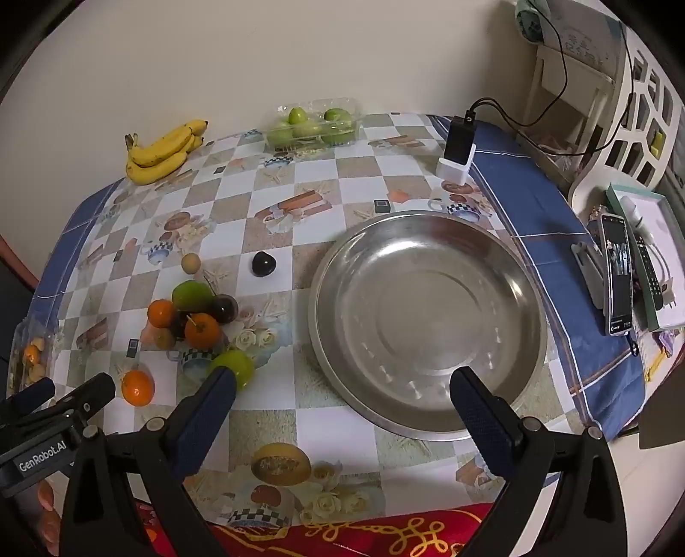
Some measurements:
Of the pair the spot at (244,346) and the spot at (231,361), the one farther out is the spot at (244,346).
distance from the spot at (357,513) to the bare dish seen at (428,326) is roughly 19 cm
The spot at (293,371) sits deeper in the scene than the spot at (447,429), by 6 cm.
